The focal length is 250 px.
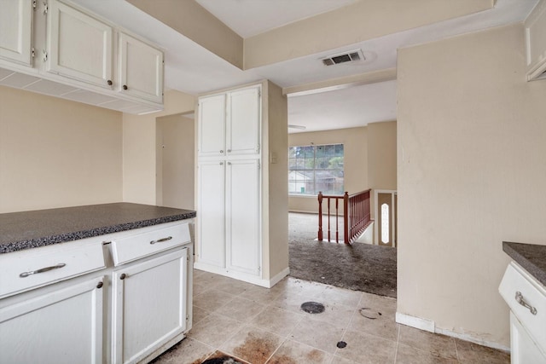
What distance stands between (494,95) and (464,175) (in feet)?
1.93

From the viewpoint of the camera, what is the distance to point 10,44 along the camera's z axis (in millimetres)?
1290

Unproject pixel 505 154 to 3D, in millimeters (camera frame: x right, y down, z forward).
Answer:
(1628, -191, 1756)

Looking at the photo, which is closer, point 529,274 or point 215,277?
point 529,274

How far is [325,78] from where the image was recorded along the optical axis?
2.74 meters

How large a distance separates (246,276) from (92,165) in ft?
9.89

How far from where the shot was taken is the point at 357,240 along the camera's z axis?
5379 mm

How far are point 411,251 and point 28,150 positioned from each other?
179 inches

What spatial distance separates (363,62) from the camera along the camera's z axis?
232 cm

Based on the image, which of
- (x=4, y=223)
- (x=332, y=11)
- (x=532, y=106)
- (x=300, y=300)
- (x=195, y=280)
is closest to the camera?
(x=4, y=223)

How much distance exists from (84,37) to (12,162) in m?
2.61

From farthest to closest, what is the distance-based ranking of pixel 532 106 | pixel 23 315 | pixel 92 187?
pixel 92 187, pixel 532 106, pixel 23 315

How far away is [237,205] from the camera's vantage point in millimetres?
2953

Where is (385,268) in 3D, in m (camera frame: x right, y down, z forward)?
(1.47, 1.13, 3.29)

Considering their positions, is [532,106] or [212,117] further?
[212,117]

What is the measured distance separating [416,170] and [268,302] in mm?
1798

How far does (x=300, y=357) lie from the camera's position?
1.69m

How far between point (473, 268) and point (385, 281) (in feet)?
3.82

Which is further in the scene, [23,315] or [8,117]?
[8,117]

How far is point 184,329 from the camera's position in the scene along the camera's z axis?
181cm

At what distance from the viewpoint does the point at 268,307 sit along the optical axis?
2.35 metres

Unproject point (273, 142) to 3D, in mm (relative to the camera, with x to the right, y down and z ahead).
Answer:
(5, -450, 2875)

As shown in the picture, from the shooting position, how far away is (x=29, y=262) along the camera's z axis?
3.42 feet
